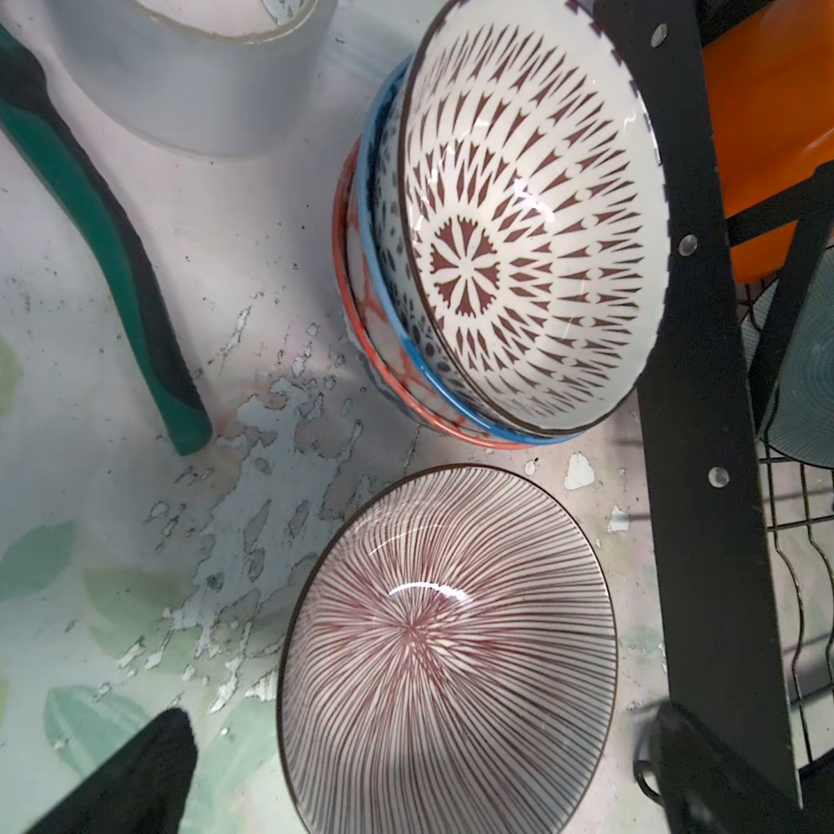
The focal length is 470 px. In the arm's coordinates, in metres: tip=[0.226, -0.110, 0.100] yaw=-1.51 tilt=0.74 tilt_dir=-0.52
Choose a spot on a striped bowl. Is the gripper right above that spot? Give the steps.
Striped bowl: at (446, 650)
Spot straight below the gripper: (318, 647)
Error right in the image ~ 0.055 m
Error up in the image ~ -0.009 m
Image right, in the arm's axes = (cos(yaw), sin(yaw)) = (cos(-1.51), sin(-1.51)) = (0.061, -0.998)
Image up, in the arm's axes = (-sin(yaw), cos(yaw)) = (0.998, 0.061)
Move = error right * image right + error up * image up = 0.055 * (0.061, -0.998) + (-0.009) * (0.998, 0.061) = (-0.006, -0.055) m
Target = tip + move = (0.226, -0.110) + (-0.006, -0.055) = (0.220, -0.165) m
Distance to move = sqrt((-0.006)**2 + (-0.055)**2) = 0.055 m
Lined up (within 0.02 m)? 0.055 >= 0.02, so no
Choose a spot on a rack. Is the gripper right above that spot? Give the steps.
Rack: at (696, 433)
Spot straight below the gripper: (318, 647)
Error right in the image ~ 0.156 m
Error up in the image ~ 0.073 m
Image right, in the arm's axes = (cos(yaw), sin(yaw)) = (cos(-1.51), sin(-1.51)) = (0.061, -0.998)
Image up, in the arm's axes = (-sin(yaw), cos(yaw)) = (0.998, 0.061)
Move = error right * image right + error up * image up = 0.156 * (0.061, -0.998) + 0.073 * (0.998, 0.061) = (0.082, -0.151) m
Target = tip + move = (0.226, -0.110) + (0.082, -0.151) = (0.308, -0.261) m
Distance to move = sqrt(0.082**2 + (-0.151)**2) = 0.172 m
Lined up (within 0.02 m)? 0.172 >= 0.02, so no
